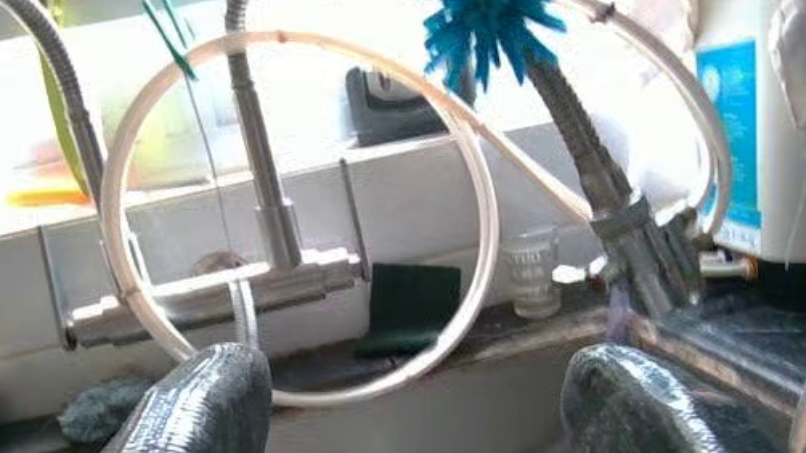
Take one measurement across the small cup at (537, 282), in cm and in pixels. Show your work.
True size ≈ 6.1 cm
Edges: (527, 232), (544, 317)
Size in pixels = √((544 - 527)² + (317 - 232)²) = 87 px
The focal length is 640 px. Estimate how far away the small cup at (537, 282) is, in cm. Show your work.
Depth = focal length · true size / size in pixels = 640 · 6.1 / 87 = 44.9 cm
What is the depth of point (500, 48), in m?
0.244
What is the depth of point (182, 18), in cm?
41.1
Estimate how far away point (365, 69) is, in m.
0.468
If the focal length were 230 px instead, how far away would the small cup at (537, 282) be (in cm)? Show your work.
Depth = focal length · true size / size in pixels = 230 · 6.1 / 87 = 16.1 cm
